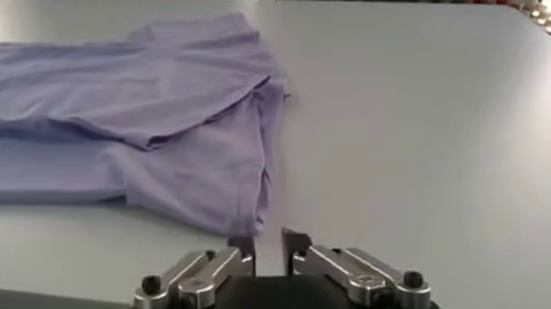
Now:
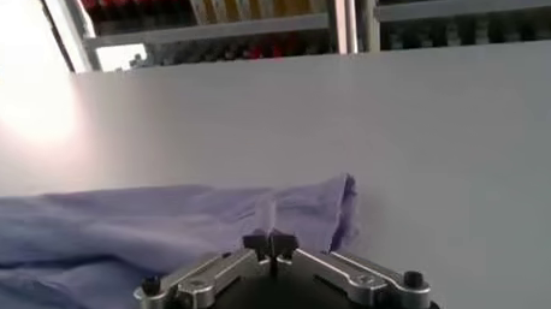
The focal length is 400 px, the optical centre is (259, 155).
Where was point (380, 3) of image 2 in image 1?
out of view
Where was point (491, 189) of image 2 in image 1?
[364, 91]
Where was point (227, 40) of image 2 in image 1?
out of view
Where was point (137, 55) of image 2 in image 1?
out of view
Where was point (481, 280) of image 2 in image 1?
[357, 138]
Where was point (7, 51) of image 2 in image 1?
out of view
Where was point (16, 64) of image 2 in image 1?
out of view
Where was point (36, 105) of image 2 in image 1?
out of view
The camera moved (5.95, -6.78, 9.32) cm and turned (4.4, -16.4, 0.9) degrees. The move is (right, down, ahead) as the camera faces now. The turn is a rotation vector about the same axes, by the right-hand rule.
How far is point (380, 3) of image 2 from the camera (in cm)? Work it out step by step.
Match in image 1: out of view, so can't triangulate
Depth by eye ≈ 100.0 cm
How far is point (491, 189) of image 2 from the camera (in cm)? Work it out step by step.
Match in image 1: (364, 91)
Lens distortion: small
Corrected for the turn = (364, 91) rotated by (-4.4, 16.4, -0.9) degrees = (498, 113)
Shift in y = 113 - 189 = -76 px
Pixels from centre = 113 - 155 = -42 px
Depth = (focal length * move down - pixels from centre * move ahead) / shift = (400 * (-6.78) - (-42) * 9.32) / (-76) = (-2712 - (-391.44)) / (-76) = -2320.56 / (-76) = 30.5 cm
